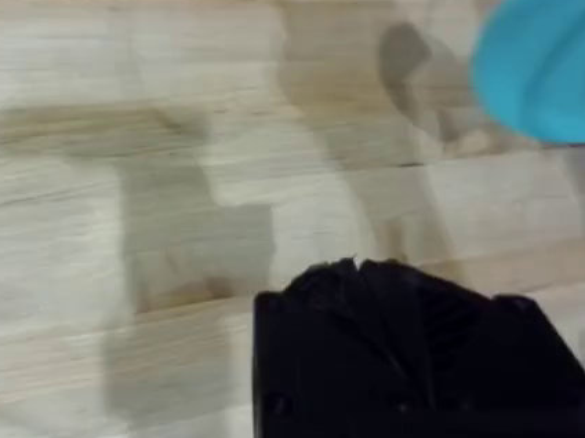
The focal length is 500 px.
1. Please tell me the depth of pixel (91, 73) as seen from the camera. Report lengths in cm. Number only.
35.0
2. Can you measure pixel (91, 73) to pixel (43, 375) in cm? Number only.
22.2
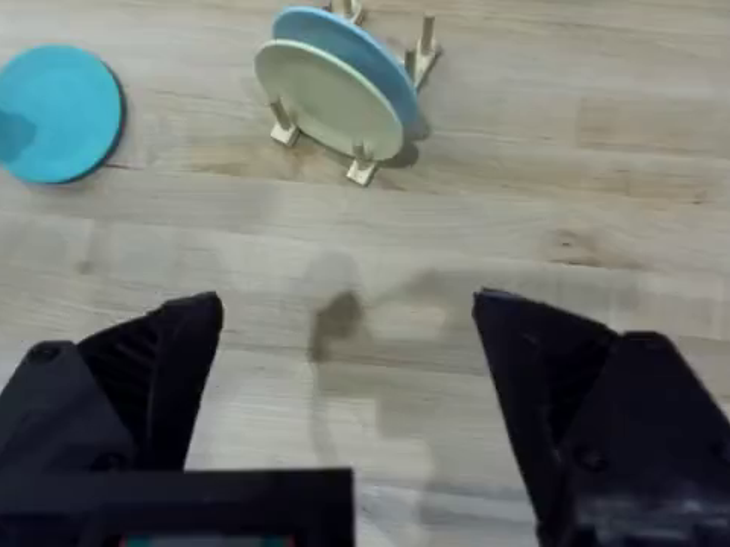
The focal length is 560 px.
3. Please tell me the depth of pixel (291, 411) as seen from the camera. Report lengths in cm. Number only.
42.6
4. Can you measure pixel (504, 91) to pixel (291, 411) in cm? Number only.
30.0
